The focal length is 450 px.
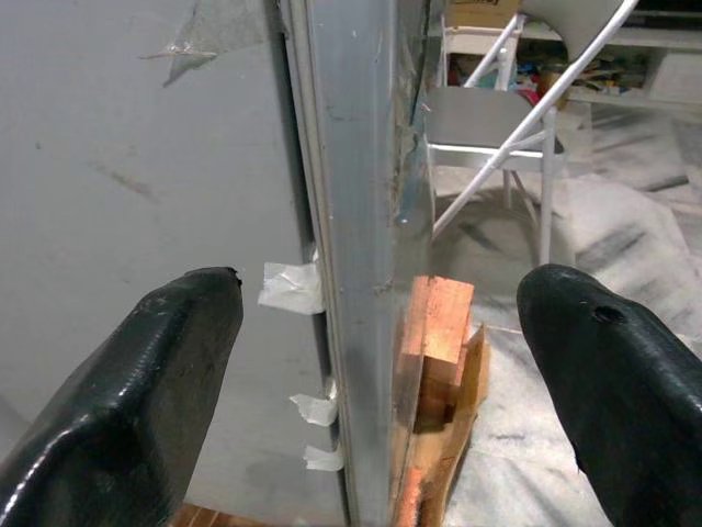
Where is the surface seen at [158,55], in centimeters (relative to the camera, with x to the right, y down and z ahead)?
(-7.4, -7.9, 16.8)

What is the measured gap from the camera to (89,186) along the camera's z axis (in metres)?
0.226

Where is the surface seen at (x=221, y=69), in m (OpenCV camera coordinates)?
(-0.050, -0.072, 0.165)

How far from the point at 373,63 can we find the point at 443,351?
671 mm

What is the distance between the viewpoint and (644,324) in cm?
6.8

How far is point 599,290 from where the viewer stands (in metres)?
0.079

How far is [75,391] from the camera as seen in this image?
0.190 ft

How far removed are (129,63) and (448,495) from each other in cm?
81.5

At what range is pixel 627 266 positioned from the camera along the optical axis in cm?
122.8

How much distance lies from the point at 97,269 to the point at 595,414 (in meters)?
0.281

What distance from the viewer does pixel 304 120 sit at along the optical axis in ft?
0.565

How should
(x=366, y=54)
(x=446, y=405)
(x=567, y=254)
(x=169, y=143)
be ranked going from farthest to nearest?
(x=567, y=254) → (x=446, y=405) → (x=169, y=143) → (x=366, y=54)

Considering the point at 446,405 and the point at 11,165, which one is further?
the point at 446,405

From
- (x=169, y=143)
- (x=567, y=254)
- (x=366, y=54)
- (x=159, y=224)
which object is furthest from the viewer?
(x=567, y=254)

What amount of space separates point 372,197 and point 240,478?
1.266 ft

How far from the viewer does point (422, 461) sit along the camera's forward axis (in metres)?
0.809

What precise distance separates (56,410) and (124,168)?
183mm

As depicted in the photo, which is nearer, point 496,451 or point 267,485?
point 267,485

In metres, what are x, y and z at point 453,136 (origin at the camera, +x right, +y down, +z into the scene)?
(0.204, -0.262, 0.924)

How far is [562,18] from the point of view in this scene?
0.872 meters

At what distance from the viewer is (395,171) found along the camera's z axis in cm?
19.3

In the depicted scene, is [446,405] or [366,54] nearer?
[366,54]

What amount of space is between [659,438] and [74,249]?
11.63 inches
